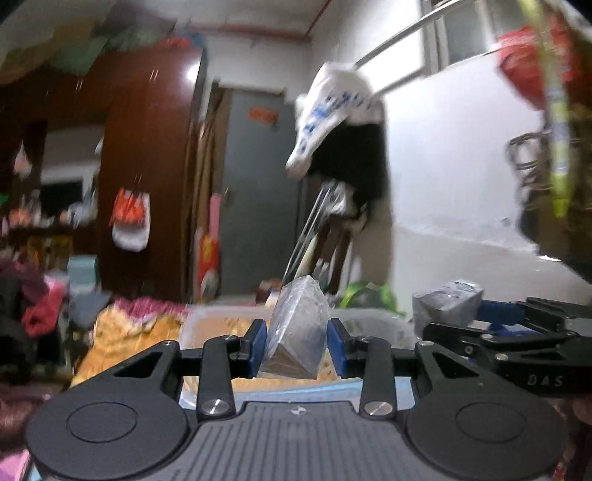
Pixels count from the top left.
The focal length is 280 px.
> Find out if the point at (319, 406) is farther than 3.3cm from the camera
Yes.
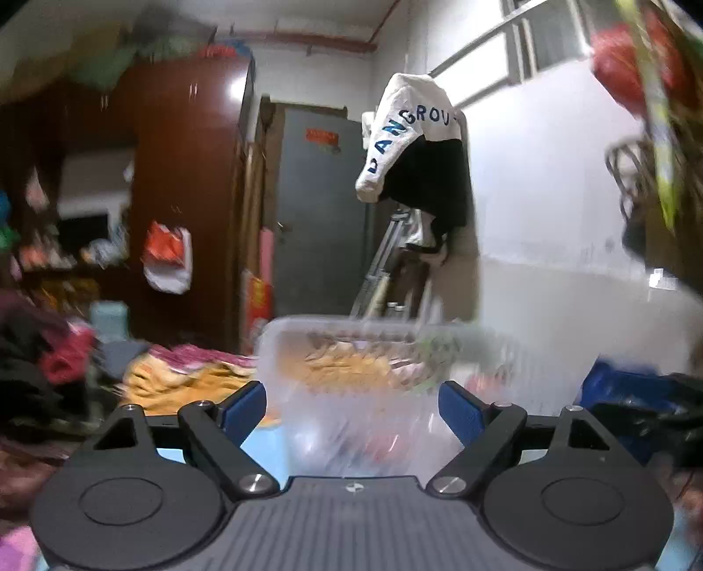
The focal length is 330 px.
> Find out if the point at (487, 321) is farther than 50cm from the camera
Yes.
